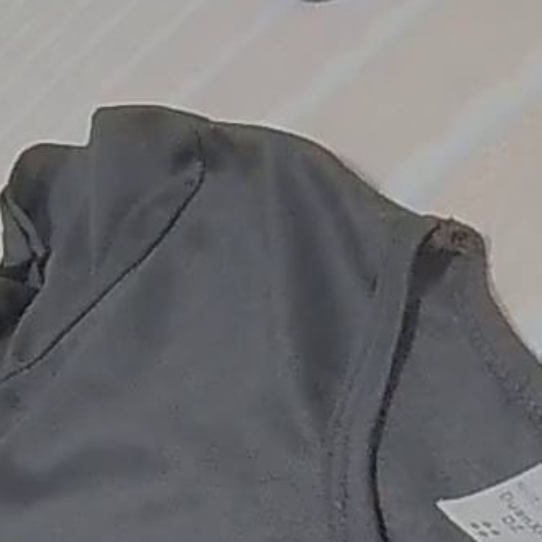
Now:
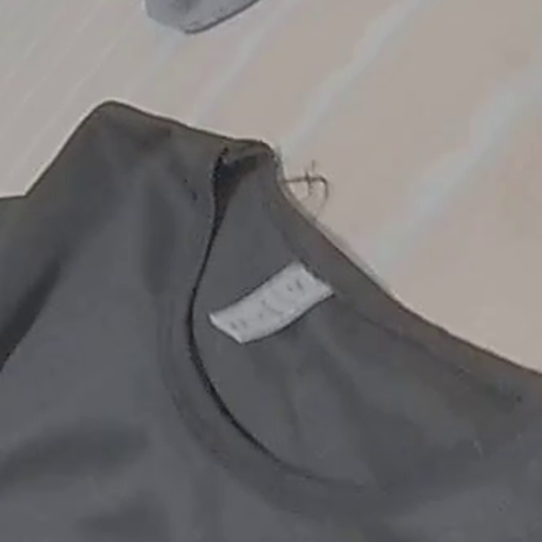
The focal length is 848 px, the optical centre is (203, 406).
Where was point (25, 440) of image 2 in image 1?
[68, 451]
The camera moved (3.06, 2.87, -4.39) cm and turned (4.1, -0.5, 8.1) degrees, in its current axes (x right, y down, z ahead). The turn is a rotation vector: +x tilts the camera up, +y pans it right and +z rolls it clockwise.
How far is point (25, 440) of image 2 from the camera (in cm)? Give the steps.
Same point in image 1: (68, 451)
Lens distortion: small
Corrected for the turn = (68, 451) rotated by (-4.1, 0.5, -8.1) degrees = (87, 530)
Parallax in y = 530 - 440 = 90 px
Pixels from centre = 530 - 406 = 124 px
Depth = (focal length * move down - pixels from centre * move ahead) / parallax = (848 * 2.87 - 124 * (-4.39)) / 90 = (2433.76 - (-544.36)) / 90 = 2978.12 / 90 = 33.1 cm
